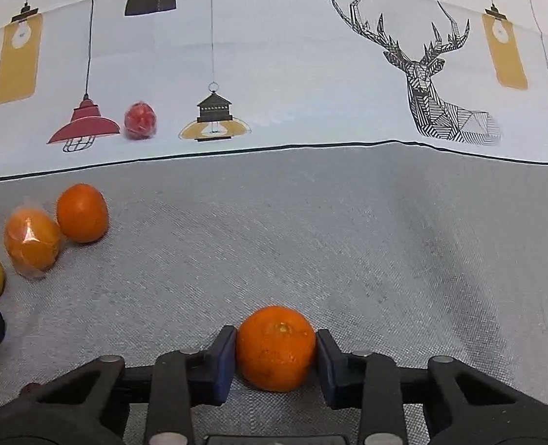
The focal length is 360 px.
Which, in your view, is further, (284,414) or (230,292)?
(230,292)

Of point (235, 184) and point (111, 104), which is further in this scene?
point (111, 104)

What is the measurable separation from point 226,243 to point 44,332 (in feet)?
0.39

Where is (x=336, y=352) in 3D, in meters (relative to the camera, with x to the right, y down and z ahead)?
(0.020, 0.042, 0.111)

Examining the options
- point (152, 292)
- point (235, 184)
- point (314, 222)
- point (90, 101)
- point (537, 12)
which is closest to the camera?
point (152, 292)

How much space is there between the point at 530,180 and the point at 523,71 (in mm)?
205

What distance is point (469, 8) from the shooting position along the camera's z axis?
37.4 centimetres

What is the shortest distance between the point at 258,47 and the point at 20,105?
274mm

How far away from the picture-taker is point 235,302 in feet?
0.59

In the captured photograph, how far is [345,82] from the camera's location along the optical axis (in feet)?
1.19

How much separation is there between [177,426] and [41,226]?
0.588 feet

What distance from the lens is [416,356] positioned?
15.5 cm

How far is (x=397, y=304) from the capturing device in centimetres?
18.1

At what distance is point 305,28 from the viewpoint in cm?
35.6

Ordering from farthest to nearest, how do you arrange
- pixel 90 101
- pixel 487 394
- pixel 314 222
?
pixel 90 101 > pixel 314 222 > pixel 487 394

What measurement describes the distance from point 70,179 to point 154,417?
271mm

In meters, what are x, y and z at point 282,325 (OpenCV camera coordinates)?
(0.003, 0.038, 0.130)

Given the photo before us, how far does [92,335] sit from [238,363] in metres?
0.08

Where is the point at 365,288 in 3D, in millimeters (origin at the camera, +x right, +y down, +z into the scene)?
(49, 35, 190)

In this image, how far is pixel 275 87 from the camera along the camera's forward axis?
0.36 metres

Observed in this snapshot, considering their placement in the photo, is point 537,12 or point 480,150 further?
point 537,12

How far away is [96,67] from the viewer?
334 mm

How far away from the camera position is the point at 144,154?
0.30 metres
